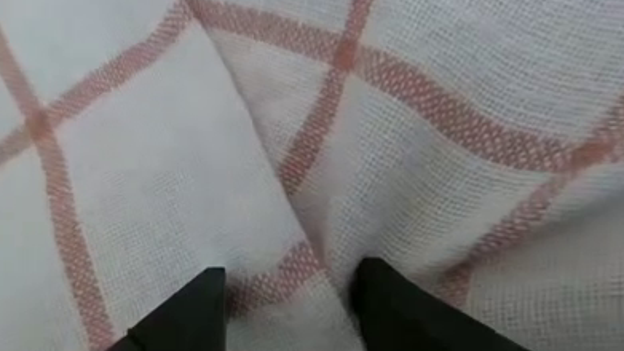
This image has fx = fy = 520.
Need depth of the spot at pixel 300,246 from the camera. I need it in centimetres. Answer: 10
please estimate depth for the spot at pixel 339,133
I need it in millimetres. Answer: 106
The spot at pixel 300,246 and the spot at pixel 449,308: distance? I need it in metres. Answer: 0.03
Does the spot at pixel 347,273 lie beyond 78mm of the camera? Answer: yes
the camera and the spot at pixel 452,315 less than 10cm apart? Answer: yes
